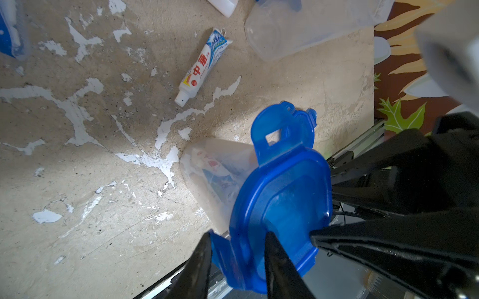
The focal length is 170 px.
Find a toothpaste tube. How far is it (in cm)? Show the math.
Pixel: (202, 67)
Edges: (176, 103), (223, 33)
Span in the image = √((223 - 176)² + (103 - 33)²) = 84 px
Physical span ≈ 9.6 cm
Depth = focal length × physical span / span in the image = 170 × 9.6 / 84 = 19.4 cm
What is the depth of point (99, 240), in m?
0.174
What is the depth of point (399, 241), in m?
0.081
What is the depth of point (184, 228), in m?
0.221
